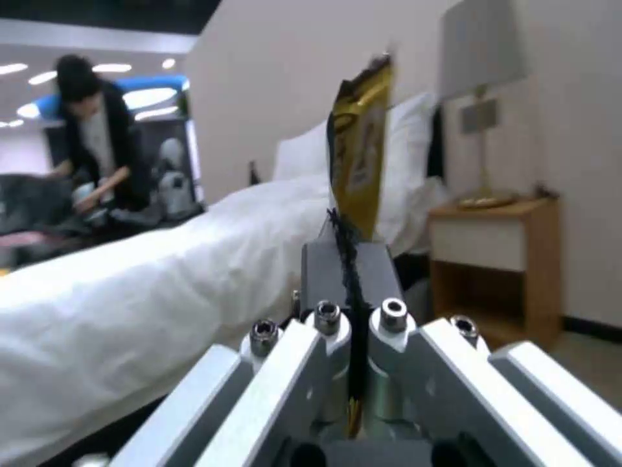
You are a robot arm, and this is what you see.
The estimated depth of point [170, 255] from the camera is 84 cm.
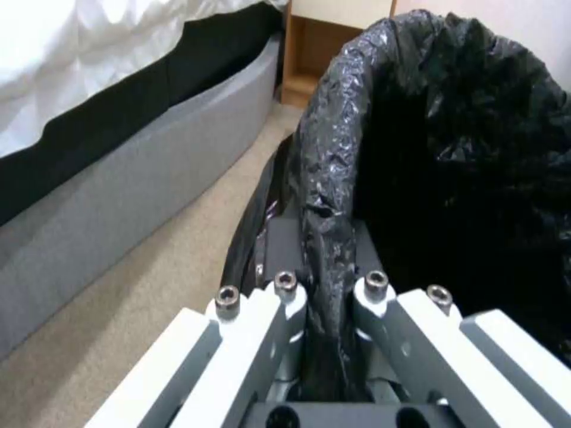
The estimated depth of point [25, 297] from the camera is 43 cm.
